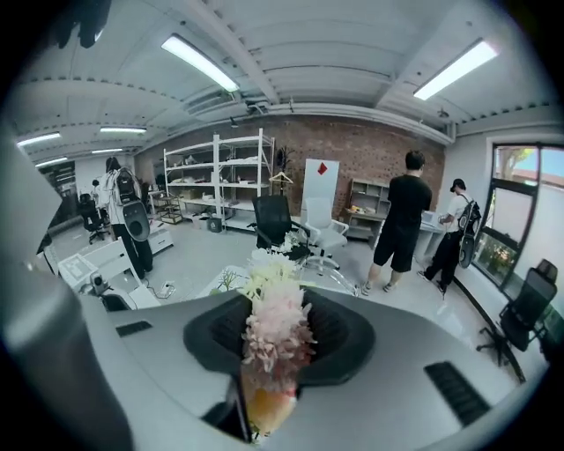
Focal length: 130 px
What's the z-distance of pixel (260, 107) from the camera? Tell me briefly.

6.8 feet from the camera.

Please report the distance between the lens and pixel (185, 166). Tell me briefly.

Pixel (185, 166) sits about 8.6 feet away.

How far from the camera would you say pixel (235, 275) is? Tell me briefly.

Close to 1.9 feet.

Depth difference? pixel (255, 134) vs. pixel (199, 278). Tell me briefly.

Looks like 3.7 feet.

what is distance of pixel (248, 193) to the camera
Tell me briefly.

The camera is 10.0 feet from pixel (248, 193).

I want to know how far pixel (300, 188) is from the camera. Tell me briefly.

Close to 9.0 feet.

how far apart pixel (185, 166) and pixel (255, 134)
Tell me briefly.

My estimate is 5.9 feet.

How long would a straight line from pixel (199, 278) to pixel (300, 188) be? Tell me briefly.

Estimated: 7.9 feet.

